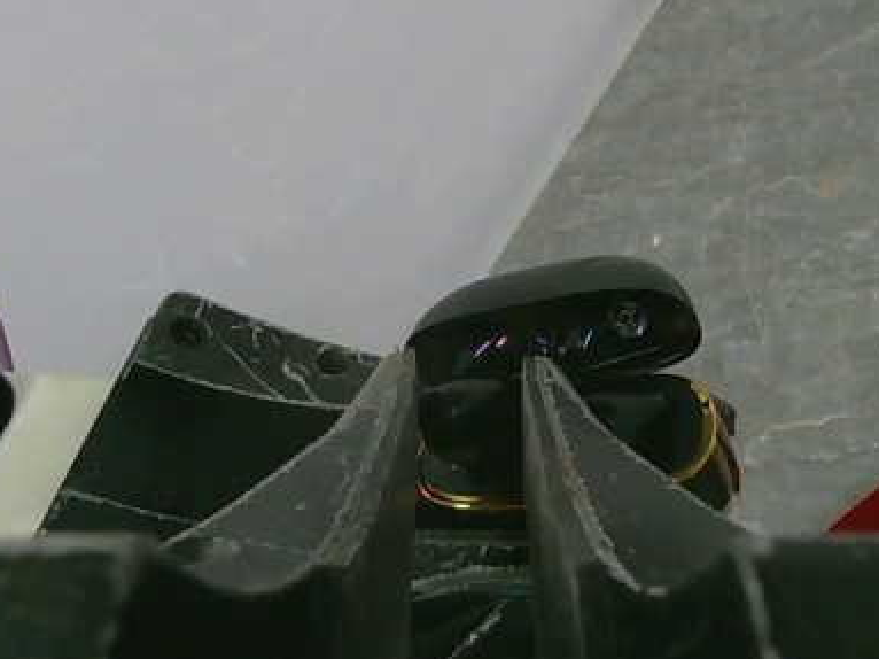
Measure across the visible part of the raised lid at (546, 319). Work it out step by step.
True span: about 4.9 cm
Edge pixels: (415, 329), (694, 308)
Span in pixels = sqrt((694 - 415)^2 + (329 - 308)^2) = 280 px
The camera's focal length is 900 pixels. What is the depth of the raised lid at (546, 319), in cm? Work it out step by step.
Distance = focal length * true span / span in pixels = 900 * 4.9 / 280 = 15.8 cm
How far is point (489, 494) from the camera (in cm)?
15.4
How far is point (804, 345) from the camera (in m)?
0.53
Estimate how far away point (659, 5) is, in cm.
85.3
